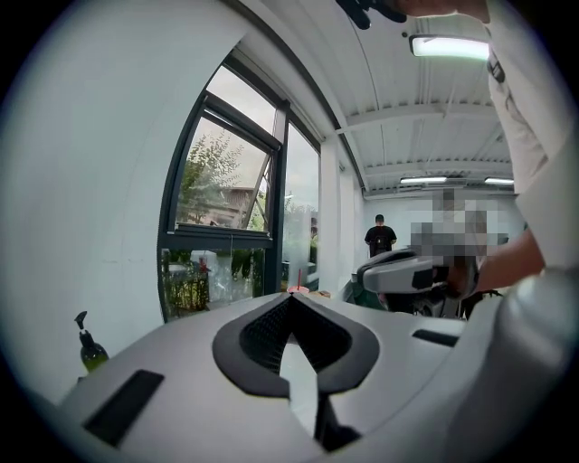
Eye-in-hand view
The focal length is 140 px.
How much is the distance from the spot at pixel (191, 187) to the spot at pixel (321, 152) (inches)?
67.9 inches.
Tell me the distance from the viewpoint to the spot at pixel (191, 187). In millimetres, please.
632 millimetres.
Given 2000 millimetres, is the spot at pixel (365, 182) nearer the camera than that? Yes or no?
No.
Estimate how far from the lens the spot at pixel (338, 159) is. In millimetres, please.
1723 millimetres.
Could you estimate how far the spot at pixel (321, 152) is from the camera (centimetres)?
176.1 centimetres.
